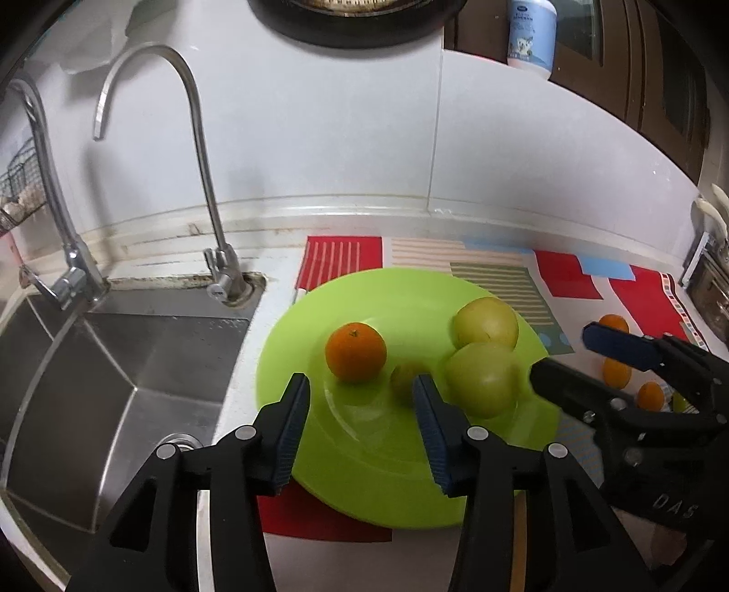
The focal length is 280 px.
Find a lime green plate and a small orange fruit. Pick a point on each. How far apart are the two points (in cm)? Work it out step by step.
Lime green plate: pixel (360, 457), depth ~ 14.5 cm
Small orange fruit: pixel (355, 352), depth ~ 17.2 cm
Gap in the image plane ~ 5.8 cm
Depth gap = 17.2 - 14.5 = 2.7 cm
Straight-line distance = sqrt(gap in the image plane**2 + depth gap**2) = sqrt(5.8**2 + 2.7**2) = 6.4 cm
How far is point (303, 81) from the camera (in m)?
0.213
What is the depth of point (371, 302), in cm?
23.9
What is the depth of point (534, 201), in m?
0.297
